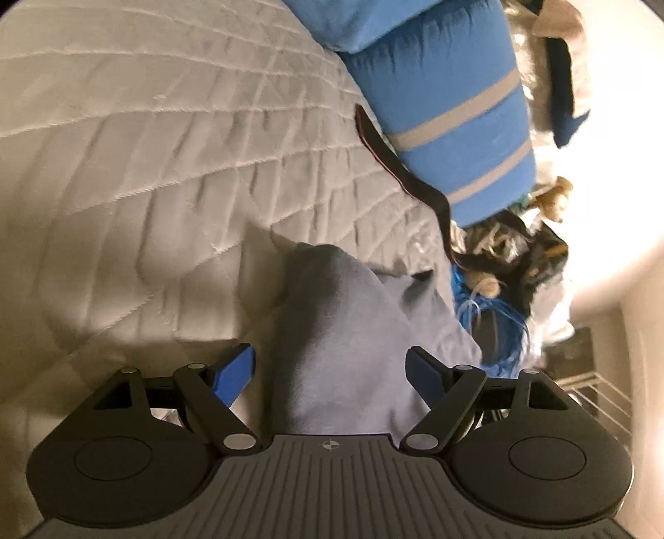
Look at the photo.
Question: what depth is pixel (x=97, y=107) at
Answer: ~9.4 cm

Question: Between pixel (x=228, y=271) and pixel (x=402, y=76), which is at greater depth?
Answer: pixel (x=402, y=76)

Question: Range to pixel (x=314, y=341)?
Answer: ~15.8 cm

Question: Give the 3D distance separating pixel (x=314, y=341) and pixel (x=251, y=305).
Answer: ~4.0 cm

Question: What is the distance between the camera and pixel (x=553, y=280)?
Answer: ~113.1 cm

